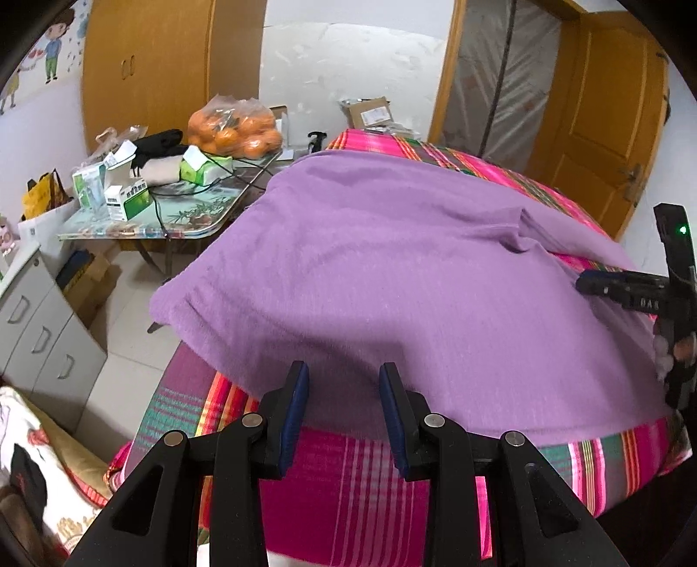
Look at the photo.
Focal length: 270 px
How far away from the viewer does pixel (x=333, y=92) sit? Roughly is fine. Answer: 113 centimeters.
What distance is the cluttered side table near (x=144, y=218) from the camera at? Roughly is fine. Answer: 45 centimeters.
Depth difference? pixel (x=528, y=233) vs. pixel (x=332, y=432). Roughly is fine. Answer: 13 centimeters.
